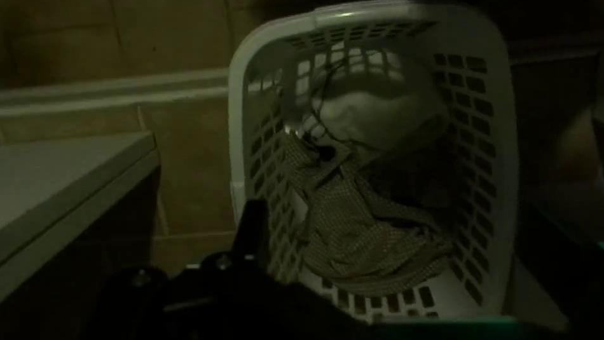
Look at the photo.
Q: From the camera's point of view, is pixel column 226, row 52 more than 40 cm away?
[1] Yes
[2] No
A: 1
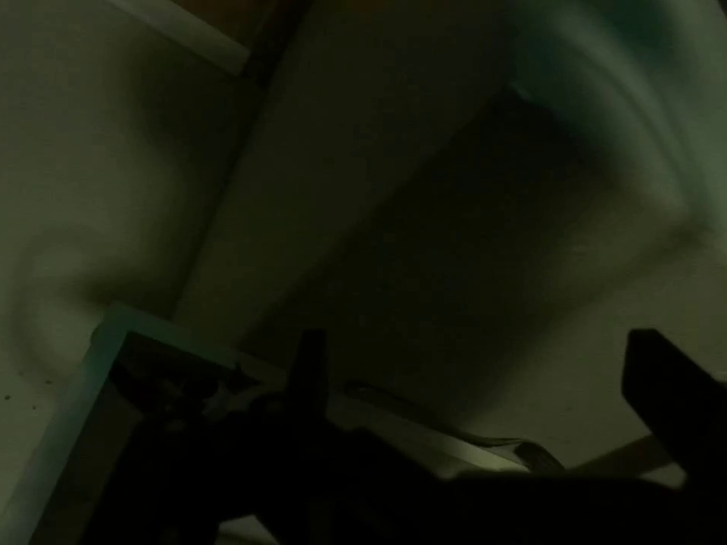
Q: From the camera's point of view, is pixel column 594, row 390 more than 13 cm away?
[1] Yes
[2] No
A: 1
